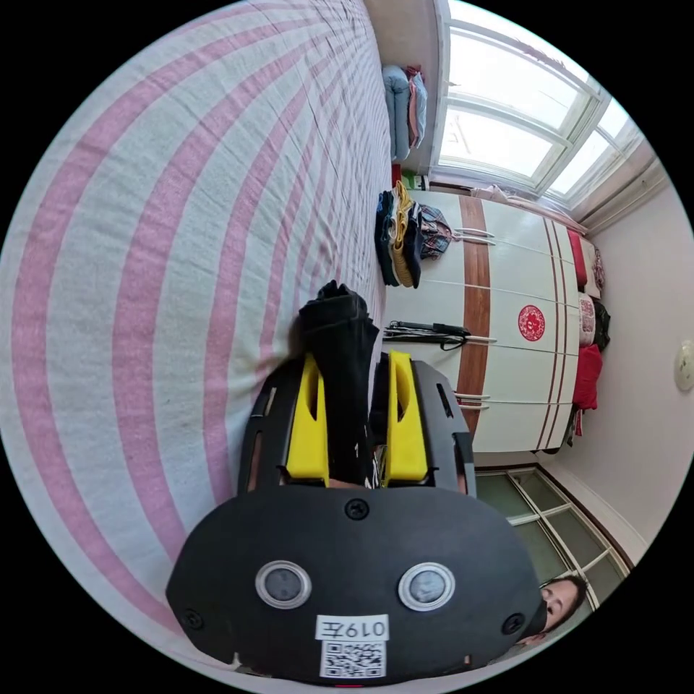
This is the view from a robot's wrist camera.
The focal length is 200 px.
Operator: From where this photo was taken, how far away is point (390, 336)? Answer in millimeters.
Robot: Somewhere near 1653 millimeters.
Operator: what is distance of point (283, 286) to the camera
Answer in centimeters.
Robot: Its depth is about 12 centimeters.
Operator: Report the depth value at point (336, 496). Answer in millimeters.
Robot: It's roughly 49 millimeters from the lens.
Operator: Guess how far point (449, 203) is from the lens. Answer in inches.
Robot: Depth: 60 inches.
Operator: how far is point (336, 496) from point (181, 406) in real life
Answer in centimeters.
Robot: It's about 6 centimeters.
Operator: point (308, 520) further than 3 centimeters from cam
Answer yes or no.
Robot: Yes.
